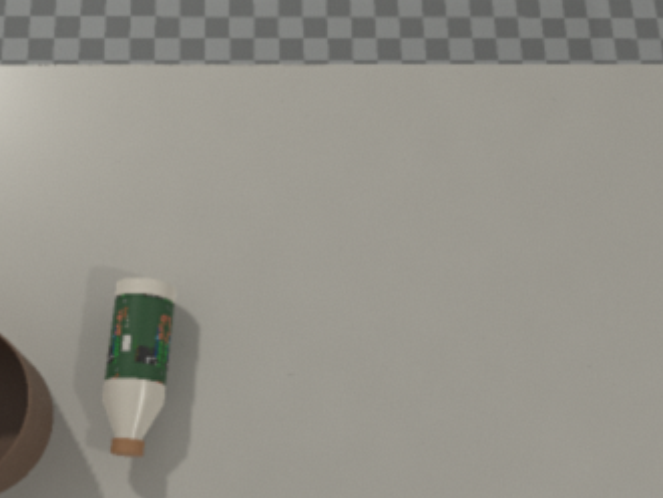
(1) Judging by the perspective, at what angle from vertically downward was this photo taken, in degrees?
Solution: 20
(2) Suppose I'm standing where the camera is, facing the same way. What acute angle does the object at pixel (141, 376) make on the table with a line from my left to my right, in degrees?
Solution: 87
